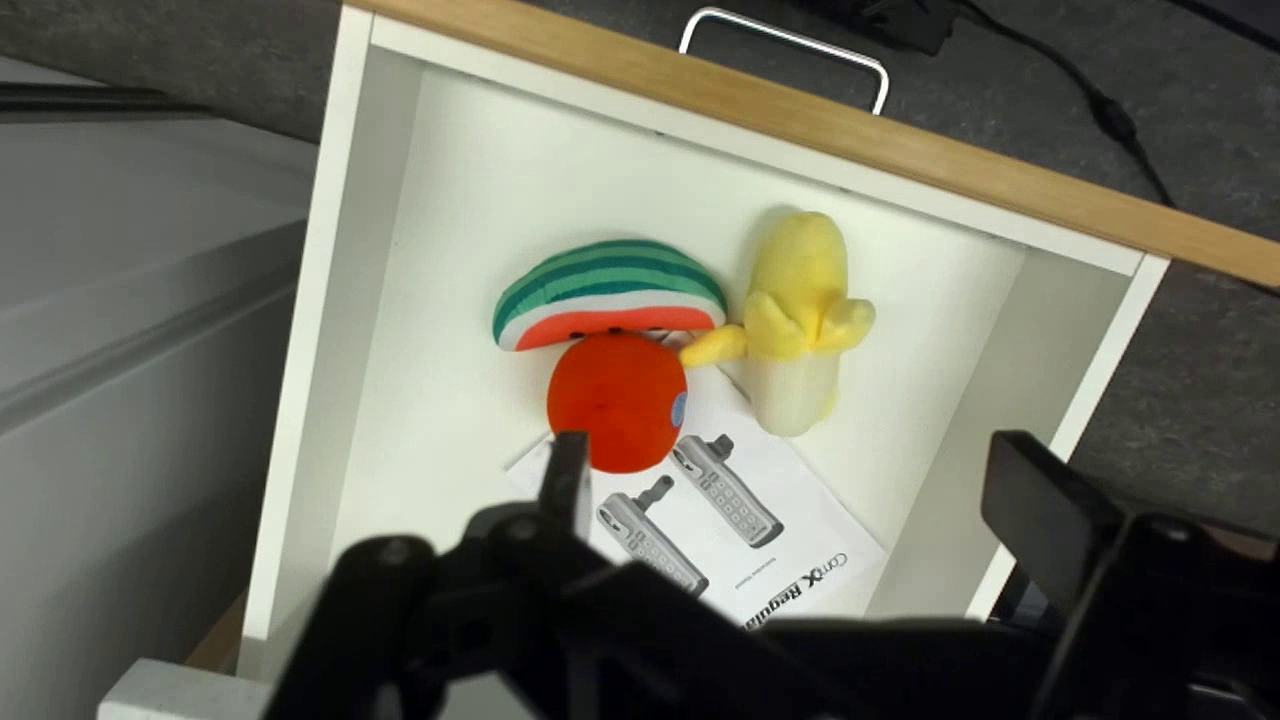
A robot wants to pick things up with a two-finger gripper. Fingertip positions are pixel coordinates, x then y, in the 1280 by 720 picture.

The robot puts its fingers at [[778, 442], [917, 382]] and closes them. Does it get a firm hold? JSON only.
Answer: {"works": false, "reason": "slips"}

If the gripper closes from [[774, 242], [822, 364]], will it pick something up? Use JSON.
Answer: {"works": false, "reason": "slips"}

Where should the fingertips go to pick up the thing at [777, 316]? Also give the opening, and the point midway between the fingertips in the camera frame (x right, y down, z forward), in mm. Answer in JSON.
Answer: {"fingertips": [[725, 339], [877, 317]], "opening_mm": 85, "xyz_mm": [88, -19, 409]}

